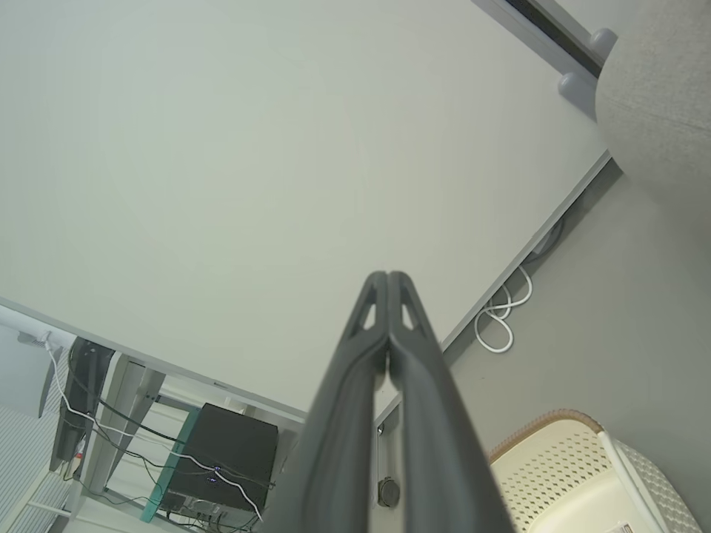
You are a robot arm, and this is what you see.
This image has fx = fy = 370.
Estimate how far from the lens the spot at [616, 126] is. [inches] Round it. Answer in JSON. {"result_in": 12}
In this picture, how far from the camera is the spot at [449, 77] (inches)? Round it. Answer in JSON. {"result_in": 23}
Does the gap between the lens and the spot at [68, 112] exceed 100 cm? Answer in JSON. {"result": false}
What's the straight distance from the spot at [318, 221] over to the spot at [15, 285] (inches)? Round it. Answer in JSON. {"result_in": 26}
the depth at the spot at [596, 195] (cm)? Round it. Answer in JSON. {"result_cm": 71}
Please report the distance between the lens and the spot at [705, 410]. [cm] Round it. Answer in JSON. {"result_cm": 39}
